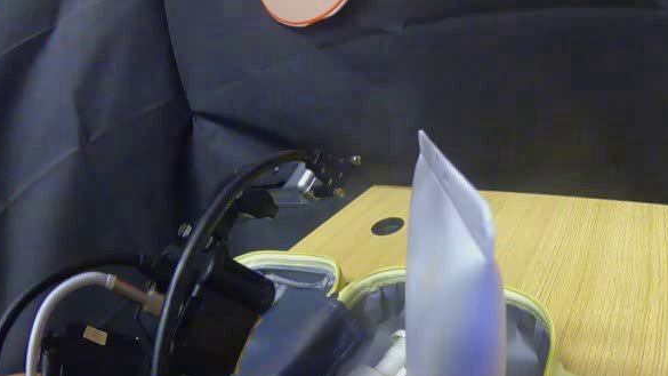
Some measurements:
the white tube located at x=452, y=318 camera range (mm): 83
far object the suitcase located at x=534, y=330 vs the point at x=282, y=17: point at x=282, y=17
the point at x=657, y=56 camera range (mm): 240
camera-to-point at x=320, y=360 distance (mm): 283
